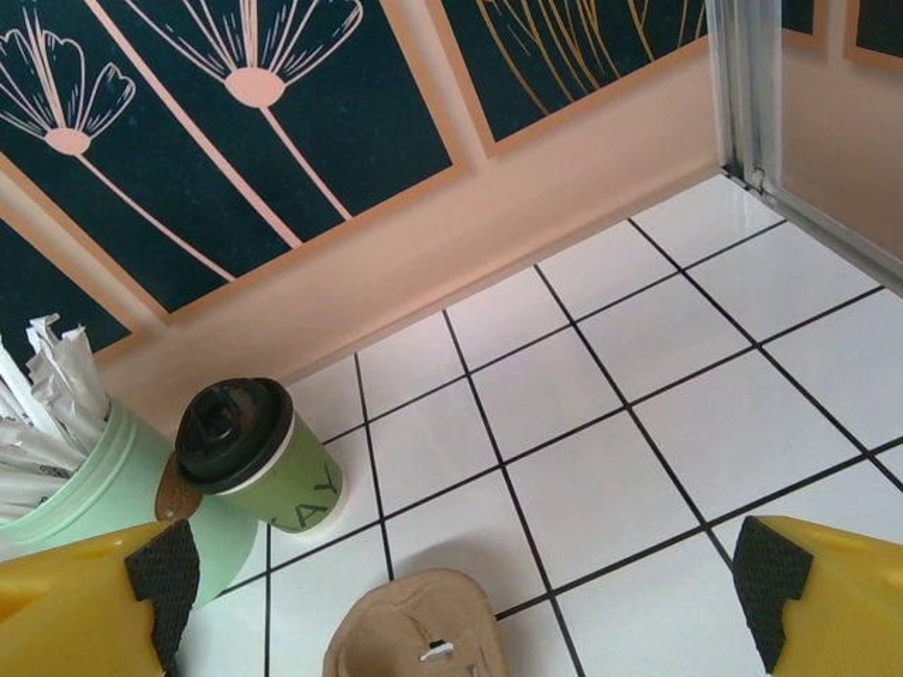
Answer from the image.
Q: With a dark bar growing down from the image's top, would the black lid stay uncovered longer than the brown pulp cup carrier?
A: no
Q: If the picture were mirrored horizontally, on which side of the brown pulp cup carrier would the black lid show up, left or right?
A: right
Q: Imagine arms parked at each side of the frame. Which arm, left or right, would need to stretch less to reach the black lid?
A: left
Q: Suppose the image is cut in two down the middle and only the left piece is saved. Is the part of the mint green holder at [110, 494] in the saved piece?
A: yes
